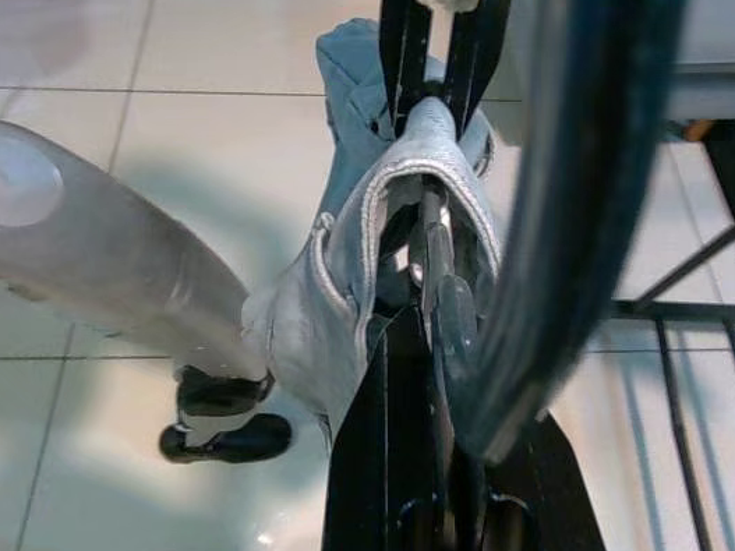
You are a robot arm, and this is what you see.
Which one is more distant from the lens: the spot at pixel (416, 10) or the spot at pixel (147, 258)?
the spot at pixel (147, 258)

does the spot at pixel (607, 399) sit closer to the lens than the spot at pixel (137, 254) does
no

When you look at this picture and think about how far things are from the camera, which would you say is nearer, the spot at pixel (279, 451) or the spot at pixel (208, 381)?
the spot at pixel (208, 381)

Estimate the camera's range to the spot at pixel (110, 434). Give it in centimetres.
81.7 cm

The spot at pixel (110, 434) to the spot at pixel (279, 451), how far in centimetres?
24.6 cm

